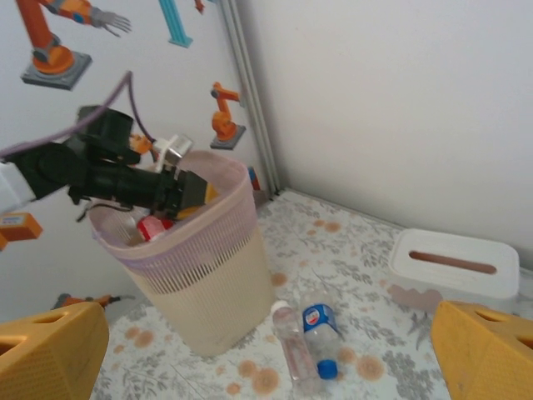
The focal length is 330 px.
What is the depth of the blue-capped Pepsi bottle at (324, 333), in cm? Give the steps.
Physical span ≈ 5.4 cm
Edge pixels: (305, 337), (337, 331)
Span in pixels = √((337 - 305)² + (337 - 331)²) = 33 px
Distance from the camera = focal length · physical span / span in pixels = 330 · 5.4 / 33 = 54.0 cm
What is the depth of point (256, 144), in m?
0.980
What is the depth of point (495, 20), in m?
0.484
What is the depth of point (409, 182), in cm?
74.0
